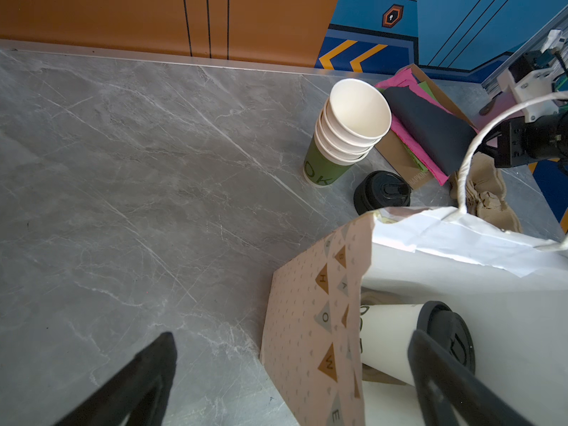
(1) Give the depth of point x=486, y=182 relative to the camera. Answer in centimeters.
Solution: 48.5 centimeters
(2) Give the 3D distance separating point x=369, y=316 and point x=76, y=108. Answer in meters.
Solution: 0.517 meters
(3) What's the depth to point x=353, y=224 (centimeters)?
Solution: 13.6 centimeters
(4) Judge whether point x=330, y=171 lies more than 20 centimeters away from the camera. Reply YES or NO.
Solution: YES
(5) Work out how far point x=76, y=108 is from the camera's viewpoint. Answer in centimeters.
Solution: 38.6 centimeters
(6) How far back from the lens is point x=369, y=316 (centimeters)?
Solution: 29.3 centimeters
